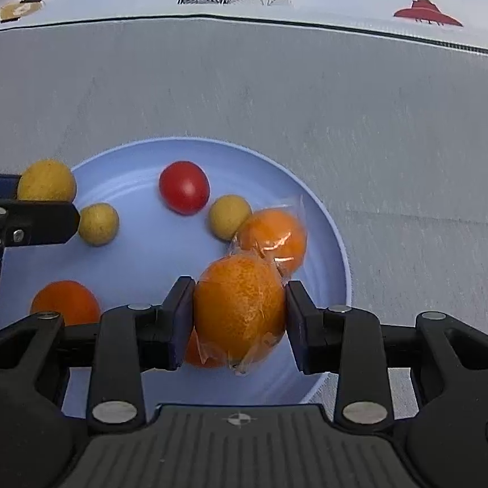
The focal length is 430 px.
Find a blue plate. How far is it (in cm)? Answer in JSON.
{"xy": [158, 245], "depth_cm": 25.5}
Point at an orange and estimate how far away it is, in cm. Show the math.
Location: (274, 233)
Edge pixels: (248, 218), (304, 255)
Size in the image = √((304 - 248)² + (255 - 218)²) = 67 px
Physical size ≈ 3.6 cm
Depth = focal length × physical size / size in the image = 430 × 3.6 / 67 = 23.1 cm
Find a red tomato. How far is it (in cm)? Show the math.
Location: (183, 181)
Edge pixels: (169, 165), (199, 209)
Size in the image = √((199 - 169)² + (209 - 165)²) = 53 px
Physical size ≈ 3.4 cm
Depth = focal length × physical size / size in the image = 430 × 3.4 / 53 = 27.6 cm
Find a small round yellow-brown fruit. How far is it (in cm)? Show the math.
Location: (97, 228)
Edge pixels: (98, 203), (98, 246)
Size in the image = 246 - 203 = 43 px
Physical size ≈ 2.6 cm
Depth = focal length × physical size / size in the image = 430 × 2.6 / 43 = 26.0 cm
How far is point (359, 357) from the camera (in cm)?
7.6
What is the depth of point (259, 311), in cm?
12.1
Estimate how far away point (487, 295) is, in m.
0.227
